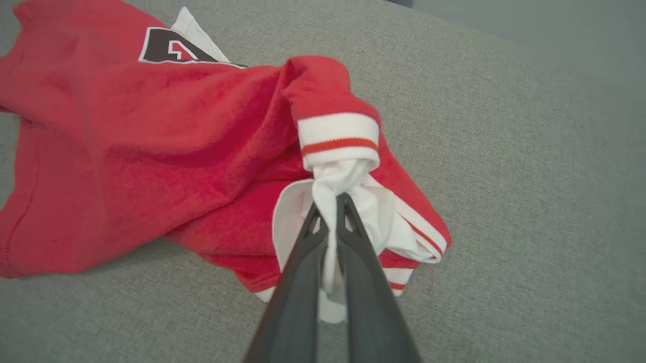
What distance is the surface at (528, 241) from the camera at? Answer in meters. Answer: 0.167 meters.
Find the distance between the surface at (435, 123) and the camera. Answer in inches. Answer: 7.9 inches.
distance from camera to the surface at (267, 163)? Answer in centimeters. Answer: 12.4 centimeters.
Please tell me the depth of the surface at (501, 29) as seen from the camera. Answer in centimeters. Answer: 49.7 centimeters.
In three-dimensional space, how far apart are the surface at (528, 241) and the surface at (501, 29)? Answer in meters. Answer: 0.536 meters.
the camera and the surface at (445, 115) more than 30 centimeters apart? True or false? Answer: False.
